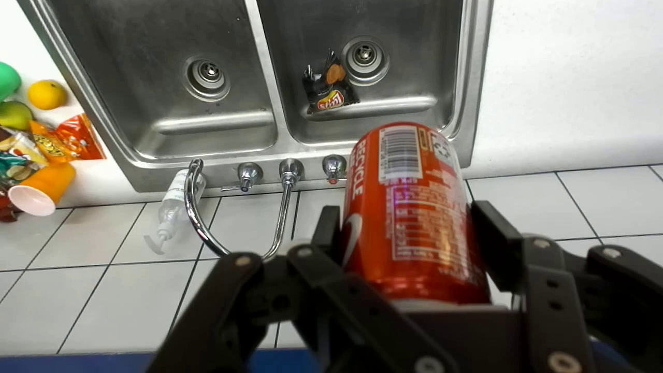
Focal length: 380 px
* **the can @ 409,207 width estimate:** 49 mm
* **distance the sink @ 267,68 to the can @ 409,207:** 673 mm
